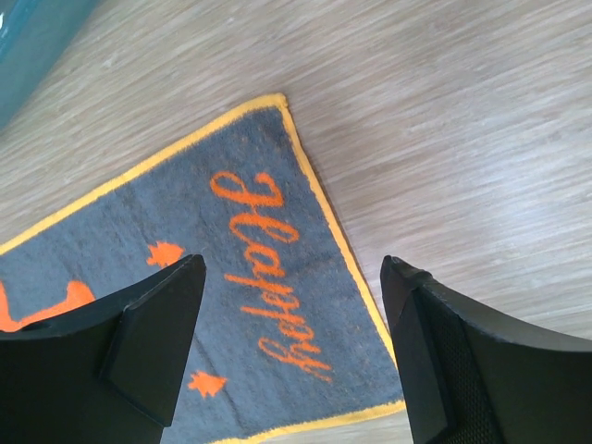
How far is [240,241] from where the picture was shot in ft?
0.902

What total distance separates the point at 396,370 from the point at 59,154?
0.320 metres

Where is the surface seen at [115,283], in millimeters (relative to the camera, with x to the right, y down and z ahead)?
(-160, 54, 316)

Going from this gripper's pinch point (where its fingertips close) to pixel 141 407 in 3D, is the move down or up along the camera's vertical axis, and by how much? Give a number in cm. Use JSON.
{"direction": "down", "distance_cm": 3.1}

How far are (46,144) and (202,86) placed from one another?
0.501 ft

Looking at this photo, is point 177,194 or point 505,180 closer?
point 505,180

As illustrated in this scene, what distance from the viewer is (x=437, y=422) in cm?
9.4

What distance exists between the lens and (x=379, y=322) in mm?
262

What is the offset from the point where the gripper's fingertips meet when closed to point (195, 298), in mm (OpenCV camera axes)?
(-36, 12, -10)

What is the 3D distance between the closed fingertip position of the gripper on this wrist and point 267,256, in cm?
12.5

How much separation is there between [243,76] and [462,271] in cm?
19.7

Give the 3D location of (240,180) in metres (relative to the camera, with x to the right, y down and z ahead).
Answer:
(-0.041, -0.030, 0.263)

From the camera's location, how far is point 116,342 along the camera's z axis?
0.080 metres

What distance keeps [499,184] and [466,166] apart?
2.2 cm

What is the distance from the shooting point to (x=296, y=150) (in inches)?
9.74

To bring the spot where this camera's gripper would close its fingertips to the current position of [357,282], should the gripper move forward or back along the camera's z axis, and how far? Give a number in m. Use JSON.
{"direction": "forward", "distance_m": 0.110}

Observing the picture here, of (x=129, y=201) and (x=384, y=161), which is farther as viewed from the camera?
(x=129, y=201)

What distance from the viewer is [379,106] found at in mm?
228

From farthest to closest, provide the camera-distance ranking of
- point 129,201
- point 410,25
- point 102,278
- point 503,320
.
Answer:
point 102,278
point 129,201
point 410,25
point 503,320

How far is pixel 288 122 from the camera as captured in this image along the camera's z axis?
0.801 feet

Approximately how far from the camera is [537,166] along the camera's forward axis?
0.699 feet

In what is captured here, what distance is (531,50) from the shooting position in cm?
20.1

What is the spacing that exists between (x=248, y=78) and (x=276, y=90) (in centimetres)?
2.1

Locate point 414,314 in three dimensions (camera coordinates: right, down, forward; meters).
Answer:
(0.037, 0.029, 0.114)

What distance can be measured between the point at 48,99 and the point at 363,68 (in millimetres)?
250

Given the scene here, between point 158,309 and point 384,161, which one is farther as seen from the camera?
point 384,161

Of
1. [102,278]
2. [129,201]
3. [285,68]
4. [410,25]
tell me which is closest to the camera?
[410,25]
